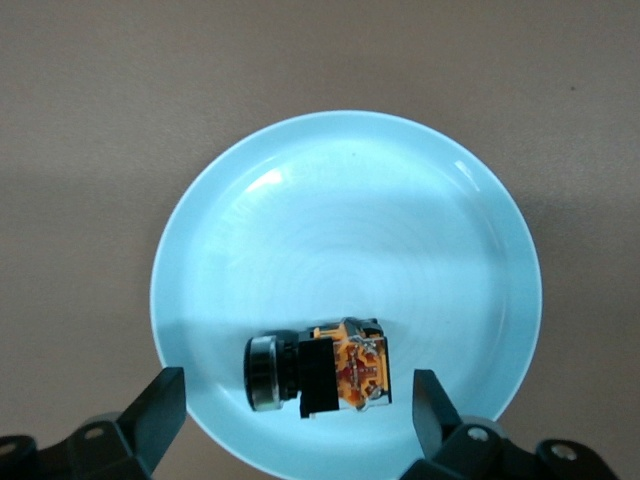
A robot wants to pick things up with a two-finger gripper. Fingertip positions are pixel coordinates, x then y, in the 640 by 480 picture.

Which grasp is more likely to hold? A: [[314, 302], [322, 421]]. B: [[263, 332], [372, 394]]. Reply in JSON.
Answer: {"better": "A", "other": "too_narrow"}

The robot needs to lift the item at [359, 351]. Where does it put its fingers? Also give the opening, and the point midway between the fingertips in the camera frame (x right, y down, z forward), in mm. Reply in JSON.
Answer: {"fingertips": [[314, 308], [325, 415]], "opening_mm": 58, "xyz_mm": [-2, 60, 196]}

